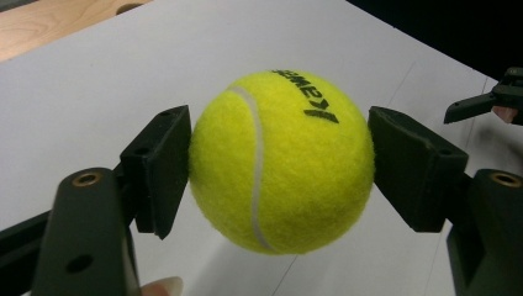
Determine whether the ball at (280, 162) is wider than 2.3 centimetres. yes
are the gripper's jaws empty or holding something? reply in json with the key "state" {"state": "holding something"}
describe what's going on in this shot a bright yellow-green tennis ball sits between the two black jaws of a gripper, over a pale, whitish surface. there's a bit of wood-look surface in the top left, a dark area in the top right, and what looks like a fingertip peeking in at the bottom.
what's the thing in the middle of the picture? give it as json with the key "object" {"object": "tennis ball"}
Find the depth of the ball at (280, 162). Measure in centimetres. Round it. 6 centimetres
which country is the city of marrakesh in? morocco
